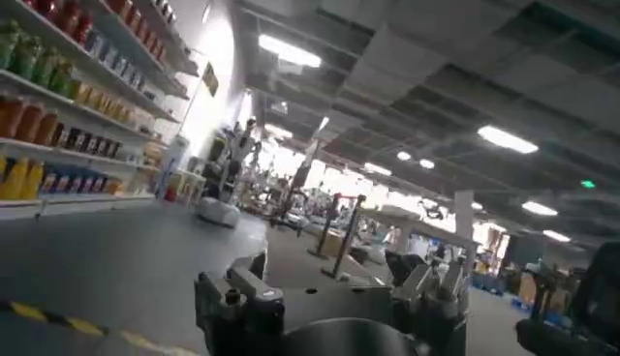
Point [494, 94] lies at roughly 447.4 centimetres from the camera.
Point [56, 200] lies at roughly 203.9 centimetres from the camera.
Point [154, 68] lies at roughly 264.8 centimetres from the camera.
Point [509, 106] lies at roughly 446.1 centimetres from the camera.
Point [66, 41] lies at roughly 162.2 centimetres from the camera.
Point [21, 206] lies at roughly 177.7 centimetres from the camera.
